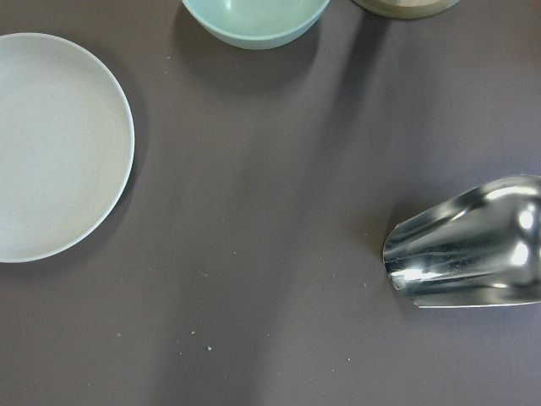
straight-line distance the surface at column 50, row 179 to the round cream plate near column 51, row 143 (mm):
34
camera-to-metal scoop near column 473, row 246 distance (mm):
321
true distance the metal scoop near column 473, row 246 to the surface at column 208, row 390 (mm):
252
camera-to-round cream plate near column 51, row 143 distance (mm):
356
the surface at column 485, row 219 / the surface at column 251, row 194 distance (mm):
196
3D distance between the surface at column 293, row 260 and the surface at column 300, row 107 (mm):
137
